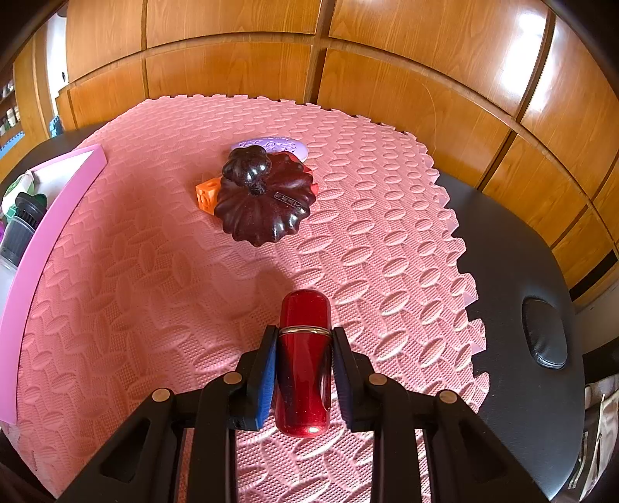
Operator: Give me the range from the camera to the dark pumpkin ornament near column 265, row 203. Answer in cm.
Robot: 13 centimeters
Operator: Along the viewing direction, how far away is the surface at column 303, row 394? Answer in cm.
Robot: 9 centimeters
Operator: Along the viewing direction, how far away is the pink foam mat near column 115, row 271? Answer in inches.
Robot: 5 inches
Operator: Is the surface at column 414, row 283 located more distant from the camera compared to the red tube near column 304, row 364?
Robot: yes
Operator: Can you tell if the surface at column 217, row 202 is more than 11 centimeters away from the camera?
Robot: yes
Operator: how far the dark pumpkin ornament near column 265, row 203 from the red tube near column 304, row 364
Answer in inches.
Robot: 3 inches
